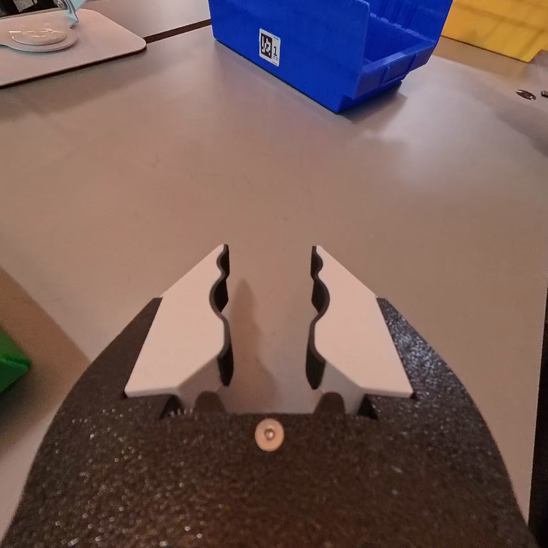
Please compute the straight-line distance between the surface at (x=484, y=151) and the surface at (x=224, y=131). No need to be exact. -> roughly 0.34 metres
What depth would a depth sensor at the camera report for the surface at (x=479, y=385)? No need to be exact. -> roughly 0.17 metres
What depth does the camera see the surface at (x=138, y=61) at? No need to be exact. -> roughly 0.32 metres
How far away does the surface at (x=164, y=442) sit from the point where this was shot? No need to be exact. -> roughly 0.05 metres
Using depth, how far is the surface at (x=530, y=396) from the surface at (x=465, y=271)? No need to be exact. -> roughly 0.10 metres
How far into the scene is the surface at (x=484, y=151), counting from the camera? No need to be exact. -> roughly 0.32 metres
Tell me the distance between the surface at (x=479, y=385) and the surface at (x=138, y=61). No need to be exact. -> roughly 0.53 metres
